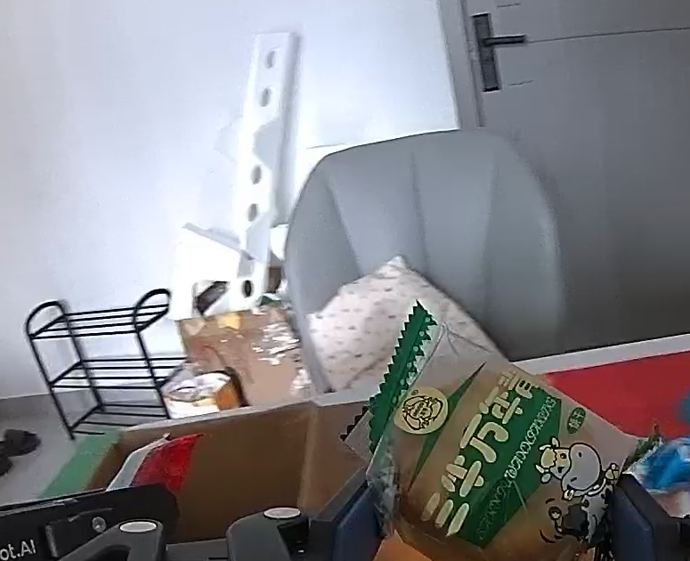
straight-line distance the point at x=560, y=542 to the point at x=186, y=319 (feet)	6
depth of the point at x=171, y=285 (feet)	7
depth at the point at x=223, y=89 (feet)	7
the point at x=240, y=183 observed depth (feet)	7
